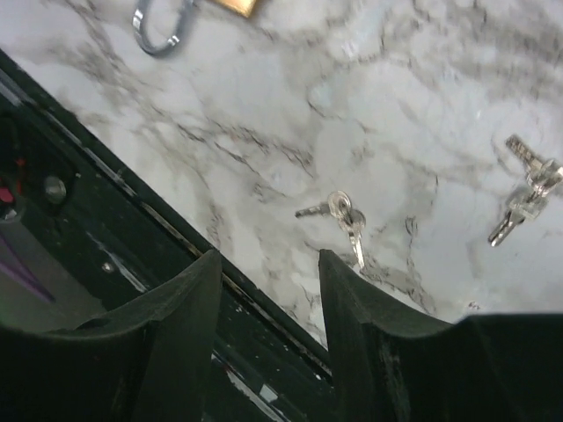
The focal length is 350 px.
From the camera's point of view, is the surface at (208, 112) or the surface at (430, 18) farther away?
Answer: the surface at (208, 112)
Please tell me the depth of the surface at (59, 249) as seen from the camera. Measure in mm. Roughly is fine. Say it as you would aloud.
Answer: three hundred eighty-four millimetres
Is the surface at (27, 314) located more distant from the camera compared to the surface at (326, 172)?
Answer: yep
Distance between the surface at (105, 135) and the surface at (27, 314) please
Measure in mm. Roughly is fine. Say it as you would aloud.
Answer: two hundred sixty-six millimetres
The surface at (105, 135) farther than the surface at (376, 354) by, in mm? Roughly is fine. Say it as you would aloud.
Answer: two hundred seventy-nine millimetres
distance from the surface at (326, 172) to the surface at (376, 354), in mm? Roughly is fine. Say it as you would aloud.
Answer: two hundred ten millimetres
